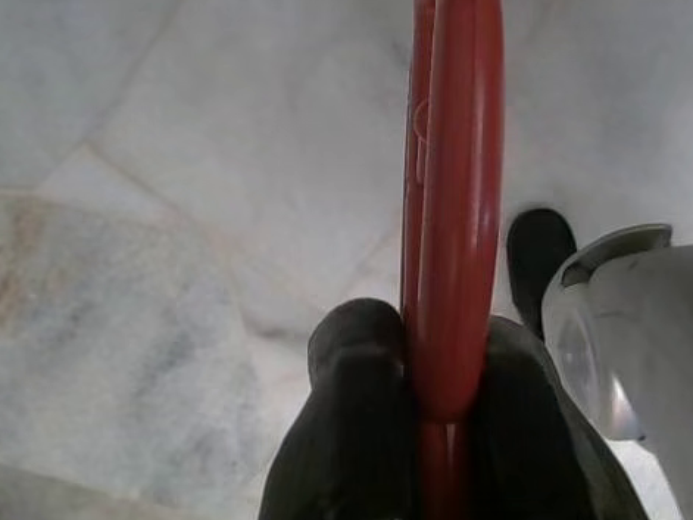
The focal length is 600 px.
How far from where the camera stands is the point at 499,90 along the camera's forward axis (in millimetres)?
64

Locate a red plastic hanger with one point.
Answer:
(455, 183)

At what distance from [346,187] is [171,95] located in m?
0.216

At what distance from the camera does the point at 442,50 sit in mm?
64

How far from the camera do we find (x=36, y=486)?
29.46 inches

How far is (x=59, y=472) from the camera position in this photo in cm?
74.0

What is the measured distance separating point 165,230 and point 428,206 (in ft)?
2.137

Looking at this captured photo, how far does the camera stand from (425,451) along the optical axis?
69 millimetres

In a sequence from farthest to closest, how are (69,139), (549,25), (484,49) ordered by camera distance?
1. (69,139)
2. (549,25)
3. (484,49)

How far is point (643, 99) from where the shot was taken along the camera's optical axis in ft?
1.955

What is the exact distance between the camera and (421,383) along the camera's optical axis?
0.229 ft

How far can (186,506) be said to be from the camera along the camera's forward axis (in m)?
0.726

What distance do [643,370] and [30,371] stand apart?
2.332 ft

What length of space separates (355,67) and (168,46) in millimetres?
204

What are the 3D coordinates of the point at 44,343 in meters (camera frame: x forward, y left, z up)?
(0.720, 0.357, -0.100)

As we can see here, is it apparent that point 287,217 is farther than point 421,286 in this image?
Yes

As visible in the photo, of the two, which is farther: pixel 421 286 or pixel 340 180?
pixel 340 180

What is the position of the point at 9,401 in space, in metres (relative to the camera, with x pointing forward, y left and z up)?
(0.737, 0.409, -0.172)
